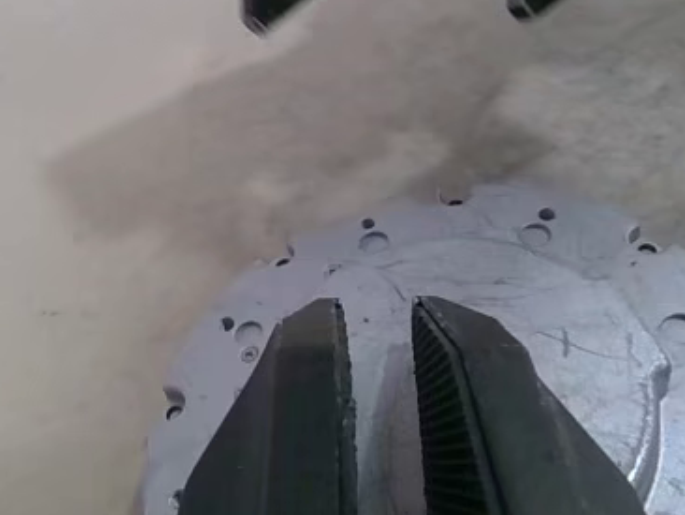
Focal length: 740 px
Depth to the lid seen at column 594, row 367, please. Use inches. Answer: ~4.3 in
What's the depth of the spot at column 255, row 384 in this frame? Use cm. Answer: ~7.7 cm
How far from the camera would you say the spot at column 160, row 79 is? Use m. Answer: ~0.247 m
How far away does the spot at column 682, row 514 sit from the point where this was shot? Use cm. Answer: ~9.6 cm
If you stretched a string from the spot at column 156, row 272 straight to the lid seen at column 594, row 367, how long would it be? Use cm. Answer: ~11.8 cm
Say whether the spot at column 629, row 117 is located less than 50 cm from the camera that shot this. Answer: Yes
